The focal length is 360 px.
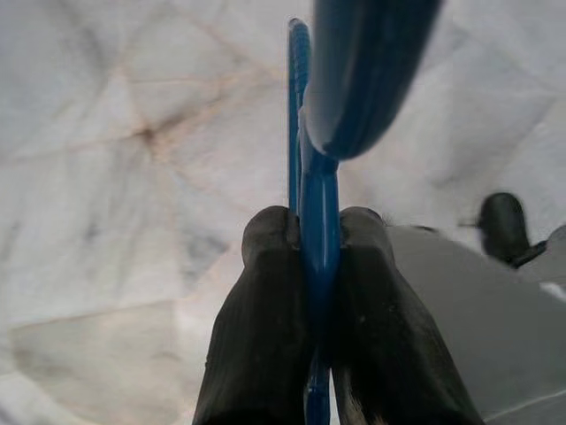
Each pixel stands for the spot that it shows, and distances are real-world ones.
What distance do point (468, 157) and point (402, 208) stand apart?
0.453 feet

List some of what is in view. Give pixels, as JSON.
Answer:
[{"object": "blue hanger", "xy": [317, 203]}]

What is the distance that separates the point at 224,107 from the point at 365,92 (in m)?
0.64

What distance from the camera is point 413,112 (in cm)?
61.4

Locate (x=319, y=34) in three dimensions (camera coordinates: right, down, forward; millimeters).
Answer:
(6, -30, 62)

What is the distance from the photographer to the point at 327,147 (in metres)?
0.07

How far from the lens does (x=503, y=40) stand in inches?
23.66

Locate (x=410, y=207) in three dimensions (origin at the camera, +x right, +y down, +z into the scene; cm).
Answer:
(21.3, -0.5, 61.9)

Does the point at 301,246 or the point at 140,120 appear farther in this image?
the point at 140,120

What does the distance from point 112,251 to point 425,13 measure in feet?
2.47

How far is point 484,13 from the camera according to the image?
60.3 cm

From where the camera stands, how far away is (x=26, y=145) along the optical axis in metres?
0.76

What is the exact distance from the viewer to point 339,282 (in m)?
0.07

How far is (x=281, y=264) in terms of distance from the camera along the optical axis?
0.07 m

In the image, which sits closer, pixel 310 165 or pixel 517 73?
pixel 310 165

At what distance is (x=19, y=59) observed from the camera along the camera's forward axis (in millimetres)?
785

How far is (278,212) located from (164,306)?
67.3 cm
